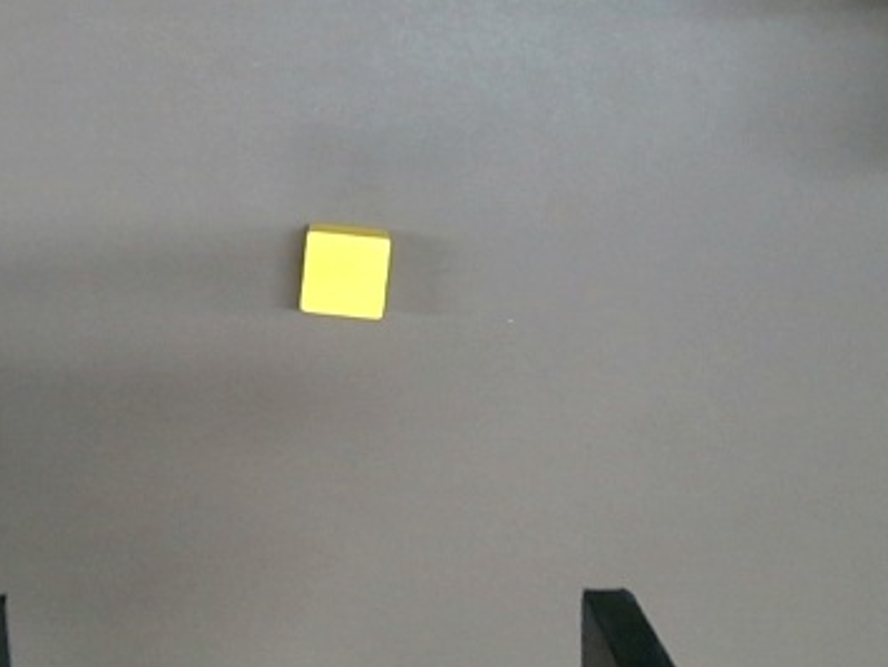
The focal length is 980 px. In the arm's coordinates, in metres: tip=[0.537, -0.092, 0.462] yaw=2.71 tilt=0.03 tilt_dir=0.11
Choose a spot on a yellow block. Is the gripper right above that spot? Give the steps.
Yellow block: at (345, 257)
Where the gripper would land: (352, 265)
Gap right in the image ≈ -0.003 m
Gap up in the image ≈ 0.004 m
Image right, in the arm's axes = (cos(yaw), sin(yaw)) = (cos(2.71), sin(2.71)) = (-0.908, 0.418)
Image up, in the arm's axes = (-sin(yaw), cos(yaw)) = (-0.418, -0.908)
Move = gap right · image right + gap up · image up = -0.003 · (-0.908, 0.418) + 0.004 · (-0.418, -0.908) = (0.001, -0.005) m
New position = tip + move = (0.537, -0.092) + (0.001, -0.005) = (0.538, -0.097) m
Distance to move = √(0.001² + (-0.005)²) = 0.005 m
Lined up (within 0.02 m)? 0.005 < 0.02, so yes
